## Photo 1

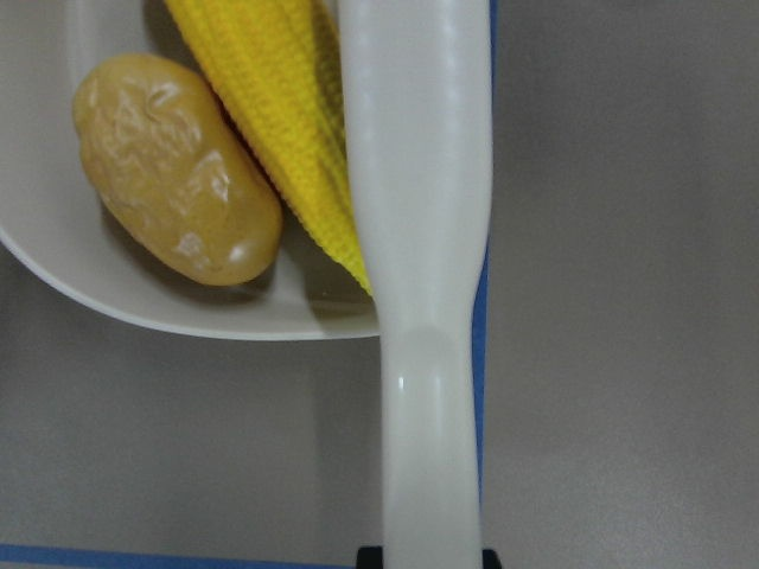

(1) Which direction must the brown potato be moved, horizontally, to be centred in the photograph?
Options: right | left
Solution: right
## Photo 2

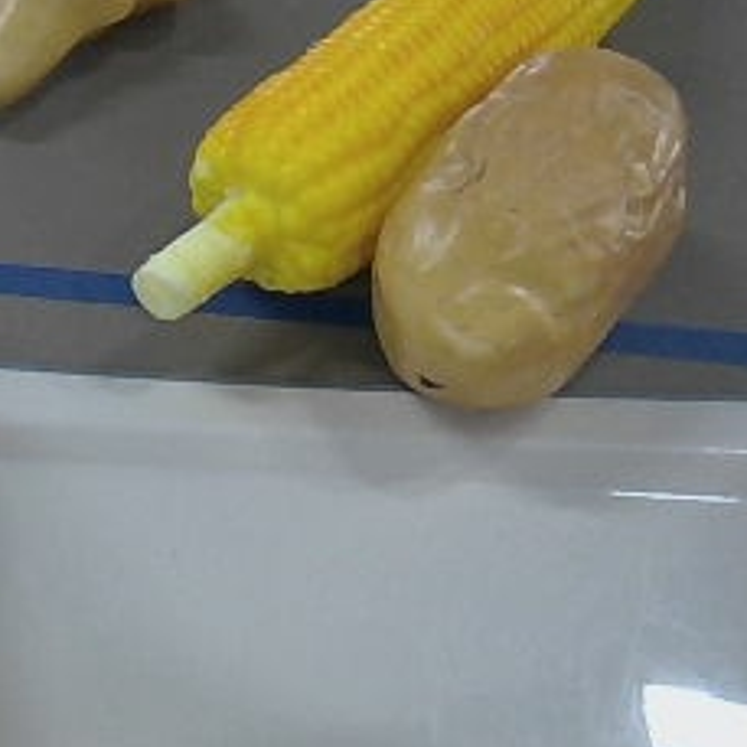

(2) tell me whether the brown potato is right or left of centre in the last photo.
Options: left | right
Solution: right
